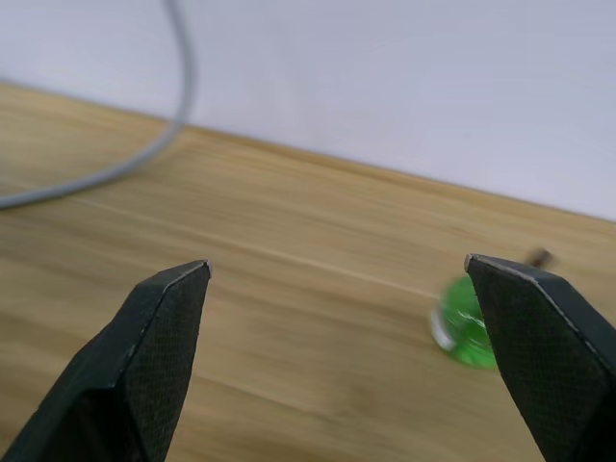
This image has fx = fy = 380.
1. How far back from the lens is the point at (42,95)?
Around 369mm.
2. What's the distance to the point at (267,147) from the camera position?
Around 322mm.
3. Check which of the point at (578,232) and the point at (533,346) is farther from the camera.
The point at (578,232).
